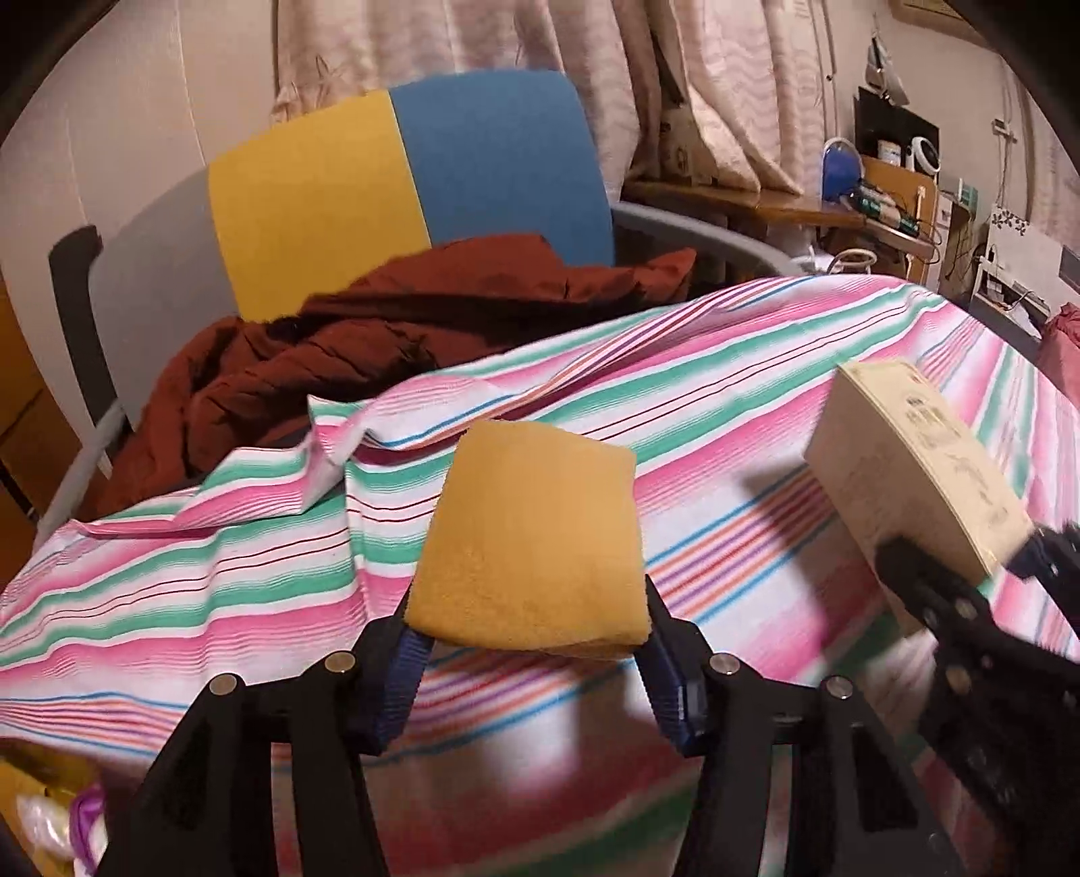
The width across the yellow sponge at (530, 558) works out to 52 mm.
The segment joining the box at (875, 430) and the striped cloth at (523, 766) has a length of 159 mm.
